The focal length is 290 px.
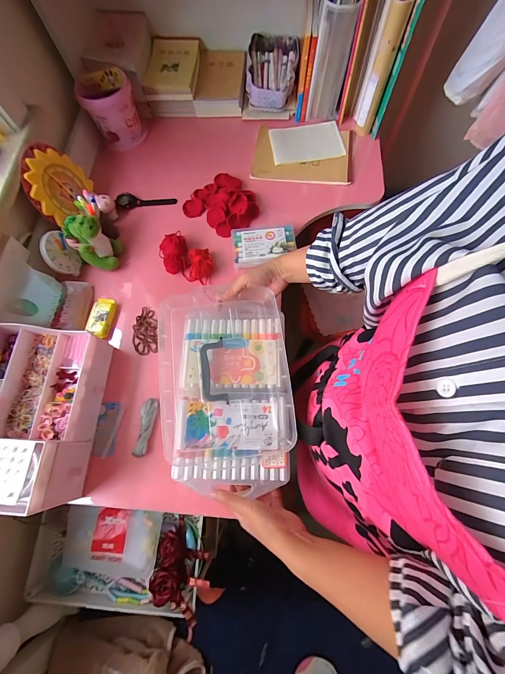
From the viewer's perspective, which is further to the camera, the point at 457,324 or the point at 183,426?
the point at 183,426

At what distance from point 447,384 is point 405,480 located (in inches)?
2.94

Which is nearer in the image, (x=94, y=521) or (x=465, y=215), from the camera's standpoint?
(x=465, y=215)

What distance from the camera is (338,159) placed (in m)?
0.74

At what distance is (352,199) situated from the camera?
39.06 inches

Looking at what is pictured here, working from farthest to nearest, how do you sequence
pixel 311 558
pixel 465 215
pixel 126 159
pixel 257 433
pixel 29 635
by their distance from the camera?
pixel 126 159
pixel 29 635
pixel 257 433
pixel 311 558
pixel 465 215

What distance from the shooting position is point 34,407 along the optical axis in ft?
1.64

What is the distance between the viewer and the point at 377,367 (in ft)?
0.78

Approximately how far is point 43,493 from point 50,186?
0.61 m

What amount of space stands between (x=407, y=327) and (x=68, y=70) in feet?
3.43

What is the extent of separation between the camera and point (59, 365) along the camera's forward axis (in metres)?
0.53

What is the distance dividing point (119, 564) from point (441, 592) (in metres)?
0.60

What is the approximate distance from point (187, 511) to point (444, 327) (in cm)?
49.9

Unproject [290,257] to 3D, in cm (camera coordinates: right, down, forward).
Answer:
(6.5, -13.8, 49.6)

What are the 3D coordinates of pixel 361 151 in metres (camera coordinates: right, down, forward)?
(0.311, -0.529, 0.818)

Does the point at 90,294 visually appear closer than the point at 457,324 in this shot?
No

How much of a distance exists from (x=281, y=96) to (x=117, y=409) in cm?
87.7

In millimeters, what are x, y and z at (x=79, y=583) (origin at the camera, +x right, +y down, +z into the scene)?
(-364, 518, 604)

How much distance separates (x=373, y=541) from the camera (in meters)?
0.44

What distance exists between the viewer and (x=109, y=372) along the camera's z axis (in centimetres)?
59.5

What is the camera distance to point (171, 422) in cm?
45.9

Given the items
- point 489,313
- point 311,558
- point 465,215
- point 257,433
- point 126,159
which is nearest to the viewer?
point 489,313

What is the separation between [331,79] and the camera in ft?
2.26
